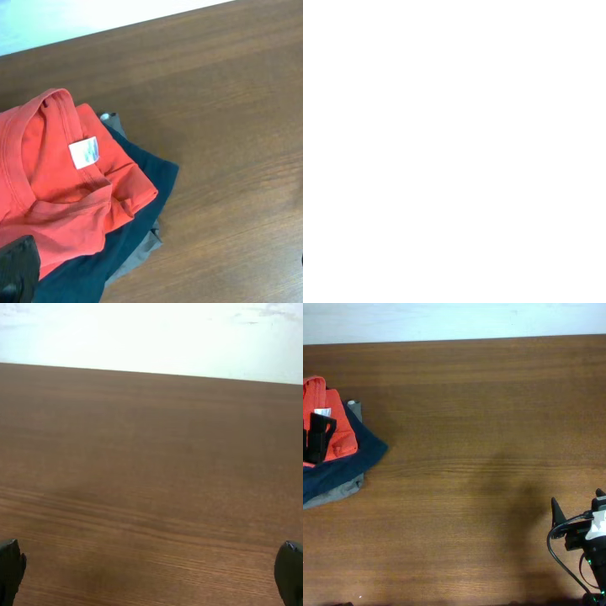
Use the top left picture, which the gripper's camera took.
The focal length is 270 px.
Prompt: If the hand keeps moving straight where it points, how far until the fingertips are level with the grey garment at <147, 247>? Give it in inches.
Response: About 9.8 inches.

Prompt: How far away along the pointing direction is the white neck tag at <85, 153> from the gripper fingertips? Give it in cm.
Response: About 25.1 centimetres.

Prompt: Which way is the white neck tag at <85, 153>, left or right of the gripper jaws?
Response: Left.

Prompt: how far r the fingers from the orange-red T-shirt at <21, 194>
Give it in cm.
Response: About 29.2 centimetres.

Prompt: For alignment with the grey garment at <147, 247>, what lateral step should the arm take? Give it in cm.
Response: 4.0 centimetres to the left.

